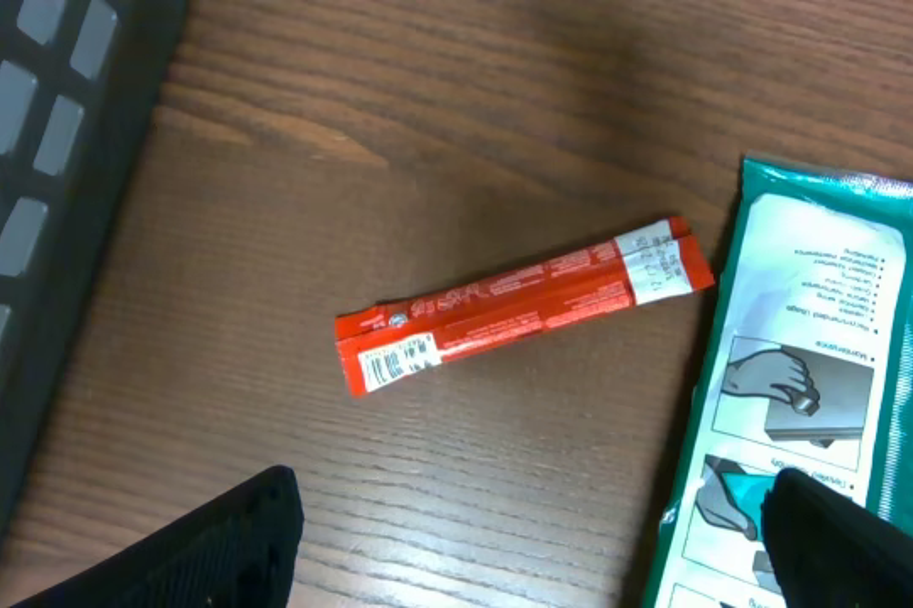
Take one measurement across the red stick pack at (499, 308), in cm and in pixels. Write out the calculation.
Real span ≈ 15.8 cm
Endpoints: (340, 359), (698, 246)
Span in the image = sqrt((698 - 340)^2 + (359 - 246)^2) = 375 px
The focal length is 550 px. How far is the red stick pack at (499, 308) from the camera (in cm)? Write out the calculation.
Depth = focal length * real span / span in the image = 550 * 15.8 / 375 = 23.2 cm
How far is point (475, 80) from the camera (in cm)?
24.7
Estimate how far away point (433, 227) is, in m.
0.239
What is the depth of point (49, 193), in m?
0.188
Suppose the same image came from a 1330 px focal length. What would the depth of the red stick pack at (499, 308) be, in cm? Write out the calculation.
Depth = focal length * real span / span in the image = 1330 * 15.8 / 375 = 56.0 cm
